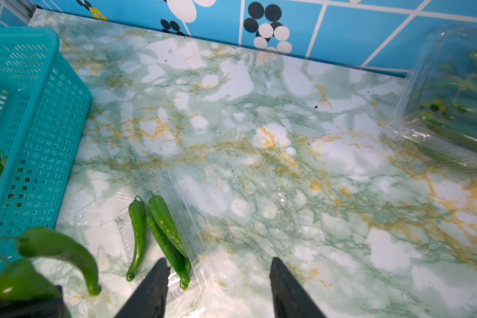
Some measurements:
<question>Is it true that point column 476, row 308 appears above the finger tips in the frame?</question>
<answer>no</answer>
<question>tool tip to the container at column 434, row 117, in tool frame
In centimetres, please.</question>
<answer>right: 24.3 centimetres; up: 3.3 centimetres; forward: 14.7 centimetres</answer>
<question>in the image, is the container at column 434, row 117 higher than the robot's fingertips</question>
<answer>yes</answer>
